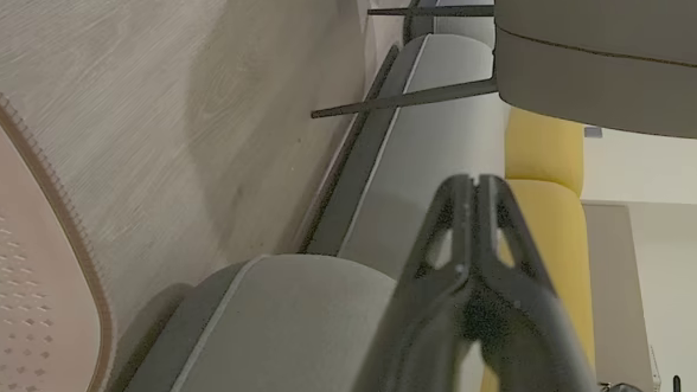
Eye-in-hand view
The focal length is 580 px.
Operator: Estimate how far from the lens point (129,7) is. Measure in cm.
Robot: Its depth is about 74.1 cm.
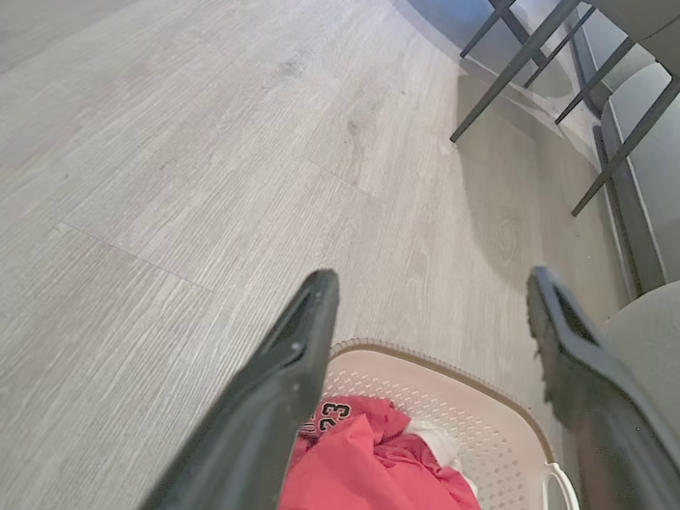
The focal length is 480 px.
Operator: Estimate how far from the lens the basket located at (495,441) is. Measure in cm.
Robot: Its depth is about 54.2 cm.
